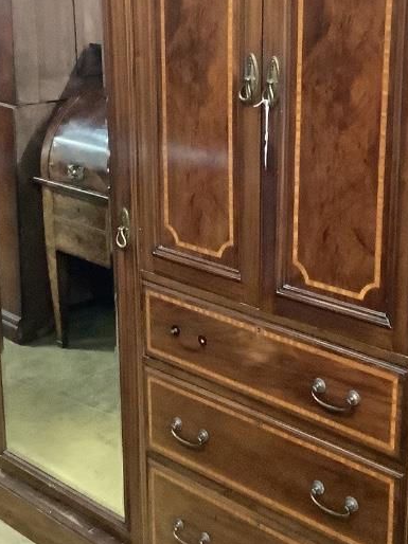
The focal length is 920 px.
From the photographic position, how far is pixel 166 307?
5.98 ft

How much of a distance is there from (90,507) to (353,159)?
1.17 m

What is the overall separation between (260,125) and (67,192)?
0.68 metres

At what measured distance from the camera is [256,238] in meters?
1.60

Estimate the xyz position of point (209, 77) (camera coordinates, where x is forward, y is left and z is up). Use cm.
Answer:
(158, -1, 34)

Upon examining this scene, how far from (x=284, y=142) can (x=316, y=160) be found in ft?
0.22

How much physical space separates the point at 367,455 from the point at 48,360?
98 centimetres

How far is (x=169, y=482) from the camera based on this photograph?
1.95m

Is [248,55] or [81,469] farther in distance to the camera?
[81,469]

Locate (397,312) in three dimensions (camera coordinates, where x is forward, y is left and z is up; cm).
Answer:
(143, -30, -6)

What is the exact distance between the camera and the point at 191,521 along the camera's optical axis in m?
1.92

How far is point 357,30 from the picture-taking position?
4.43 feet

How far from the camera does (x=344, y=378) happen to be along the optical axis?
1539 millimetres

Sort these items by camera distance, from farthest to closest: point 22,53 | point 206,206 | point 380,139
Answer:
point 22,53
point 206,206
point 380,139

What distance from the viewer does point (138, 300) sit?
1.88m

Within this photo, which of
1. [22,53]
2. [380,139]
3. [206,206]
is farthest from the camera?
[22,53]

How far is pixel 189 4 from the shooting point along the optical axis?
1568 millimetres

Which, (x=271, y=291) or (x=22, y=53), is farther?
(x=22, y=53)

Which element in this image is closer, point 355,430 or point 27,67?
point 355,430

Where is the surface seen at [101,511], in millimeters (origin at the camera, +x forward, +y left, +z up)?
(2162, 234, -549)

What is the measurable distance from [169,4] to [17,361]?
1.07 metres

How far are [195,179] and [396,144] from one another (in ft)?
1.44

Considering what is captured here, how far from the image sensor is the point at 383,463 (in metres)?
1.53
